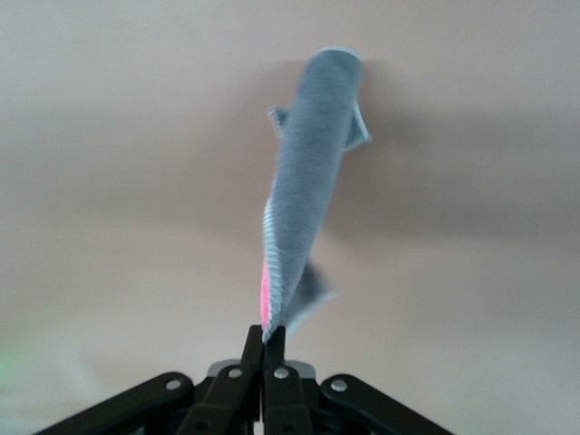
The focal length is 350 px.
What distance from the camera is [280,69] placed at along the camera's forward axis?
366 millimetres

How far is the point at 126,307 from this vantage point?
21.39 inches

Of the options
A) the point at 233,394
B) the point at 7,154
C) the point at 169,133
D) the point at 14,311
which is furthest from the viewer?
the point at 14,311

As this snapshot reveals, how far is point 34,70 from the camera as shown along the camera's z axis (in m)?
0.402

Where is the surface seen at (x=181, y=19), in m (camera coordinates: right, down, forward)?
(-0.114, -0.205, 0.357)

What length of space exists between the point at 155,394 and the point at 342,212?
1.120 feet

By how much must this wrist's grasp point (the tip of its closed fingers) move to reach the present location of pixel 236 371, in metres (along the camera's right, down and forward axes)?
(-0.008, -0.008, -0.046)

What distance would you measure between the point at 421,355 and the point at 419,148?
11.99 inches

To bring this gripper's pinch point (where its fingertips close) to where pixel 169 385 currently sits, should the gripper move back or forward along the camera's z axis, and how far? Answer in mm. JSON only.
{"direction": "back", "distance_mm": 56}

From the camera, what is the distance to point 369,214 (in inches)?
16.57

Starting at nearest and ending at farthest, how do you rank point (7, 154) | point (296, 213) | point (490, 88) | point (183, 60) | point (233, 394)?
point (233, 394) → point (296, 213) → point (490, 88) → point (183, 60) → point (7, 154)

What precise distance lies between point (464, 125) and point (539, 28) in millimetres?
101

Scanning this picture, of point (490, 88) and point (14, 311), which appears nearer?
point (490, 88)

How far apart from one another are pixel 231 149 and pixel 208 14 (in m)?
0.138

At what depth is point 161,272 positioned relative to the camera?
1.649 ft

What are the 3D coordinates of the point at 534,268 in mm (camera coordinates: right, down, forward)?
(294, 60, 422)

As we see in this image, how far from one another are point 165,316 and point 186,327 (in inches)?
1.42

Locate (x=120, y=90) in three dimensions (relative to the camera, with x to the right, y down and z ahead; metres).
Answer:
(-0.197, -0.147, 0.397)

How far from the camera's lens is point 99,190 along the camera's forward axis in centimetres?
45.9

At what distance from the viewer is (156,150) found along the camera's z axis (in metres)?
0.424

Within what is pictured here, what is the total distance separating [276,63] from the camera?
14.34 inches

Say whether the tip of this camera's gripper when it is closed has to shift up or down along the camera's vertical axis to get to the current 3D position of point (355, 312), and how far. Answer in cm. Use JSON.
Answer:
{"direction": "down", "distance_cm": 7.0}

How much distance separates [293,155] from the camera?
181 mm

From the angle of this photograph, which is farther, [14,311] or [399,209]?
[14,311]

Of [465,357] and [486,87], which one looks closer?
[486,87]

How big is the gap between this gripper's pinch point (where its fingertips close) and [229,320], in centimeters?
38.1

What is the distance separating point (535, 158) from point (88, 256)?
586 mm
